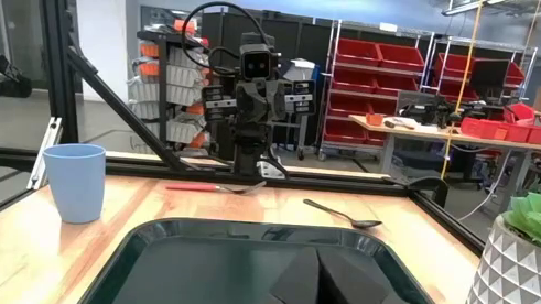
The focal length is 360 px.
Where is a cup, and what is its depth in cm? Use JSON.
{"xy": [75, 161], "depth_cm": 46.3}
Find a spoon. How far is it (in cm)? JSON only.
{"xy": [361, 221], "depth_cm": 59.7}
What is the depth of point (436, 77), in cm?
405.9
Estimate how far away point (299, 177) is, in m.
0.770
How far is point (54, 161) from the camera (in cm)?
45.9
